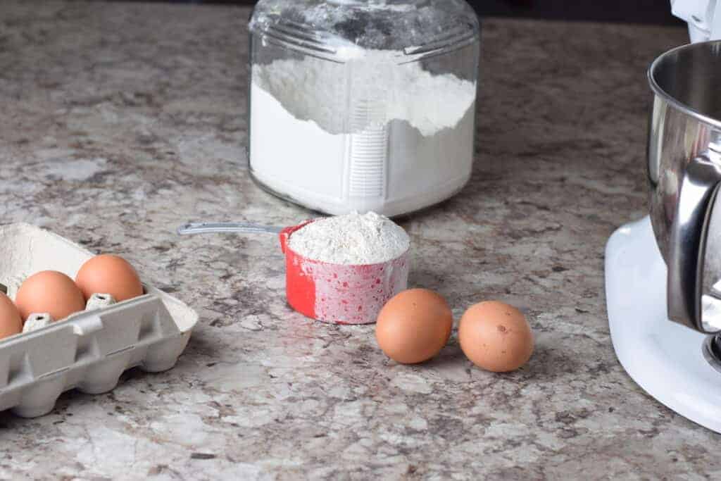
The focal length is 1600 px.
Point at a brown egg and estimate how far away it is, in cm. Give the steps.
Position in the image: (414, 326)
Edge pixels: (383, 351), (445, 301)
Span in pixels = √((445 − 383)² + (351 − 301)²) = 80 px
True span ≈ 4.8 cm
Depth = focal length × true span / span in pixels = 1600 × 4.8 / 80 = 96.0 cm
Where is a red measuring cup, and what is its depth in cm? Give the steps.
Position in the image: (327, 278)
Edge pixels: (180, 227), (390, 298)
Span in pixels = √((390 − 180)² + (298 − 227)²) = 222 px
True span ≈ 14.2 cm
Depth = focal length × true span / span in pixels = 1600 × 14.2 / 222 = 102.3 cm
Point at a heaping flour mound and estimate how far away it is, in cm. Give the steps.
Position in the image: (350, 239)
Edge pixels: (289, 242), (410, 239)
Span in pixels = √((410 − 289)² + (242 − 239)²) = 121 px
True span ≈ 7.8 cm
Depth = focal length × true span / span in pixels = 1600 × 7.8 / 121 = 103.1 cm
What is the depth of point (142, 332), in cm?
94.0
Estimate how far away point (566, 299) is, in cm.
108.2
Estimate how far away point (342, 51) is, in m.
1.11
